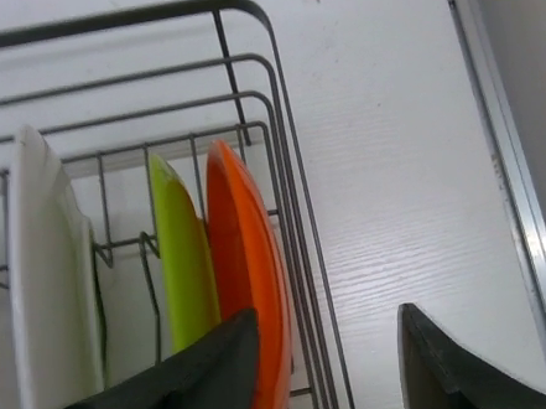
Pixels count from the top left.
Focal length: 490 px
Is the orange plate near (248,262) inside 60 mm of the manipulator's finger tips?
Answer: yes
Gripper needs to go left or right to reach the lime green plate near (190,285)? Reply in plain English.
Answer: Left, judging by the image.
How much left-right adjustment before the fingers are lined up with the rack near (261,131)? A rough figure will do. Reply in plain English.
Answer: Roughly 51 mm to the left for the rack near (261,131).
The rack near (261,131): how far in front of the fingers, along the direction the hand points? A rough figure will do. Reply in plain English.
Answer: 196 mm in the pointing direction.
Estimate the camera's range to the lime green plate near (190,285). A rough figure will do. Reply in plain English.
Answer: Maybe 177 mm.
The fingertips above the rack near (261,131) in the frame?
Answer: No.
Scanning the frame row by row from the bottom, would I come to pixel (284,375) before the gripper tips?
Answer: Yes.
